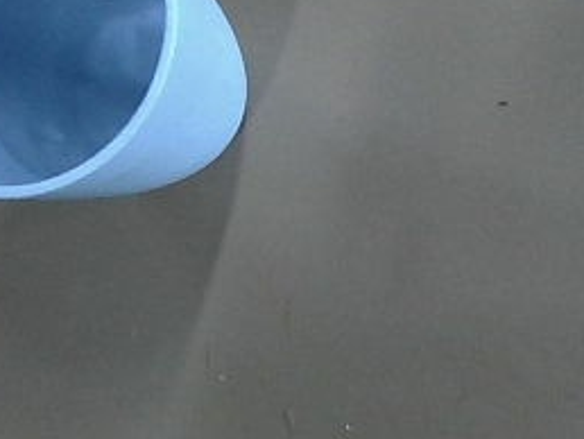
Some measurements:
Q: Can you see whether point (501, 245) or point (207, 37) is farther from the camera?
A: That's point (501, 245).
Q: How far apart, point to point, are point (98, 261) and point (501, 245)?
A: Best guess: 13.0 centimeters.
Q: How far from the camera would you say point (322, 209) is?
A: About 33.1 centimeters from the camera.
Q: Report the depth value at point (519, 118).
A: It's 31.7 centimeters away.
Q: Say whether point (567, 41) is located less than 80 centimeters from the camera that shot this.
A: Yes.
Q: If you measured straight from point (207, 37) to point (12, 437) with a ruler, what would you get?
A: Around 16.0 centimeters, point to point.
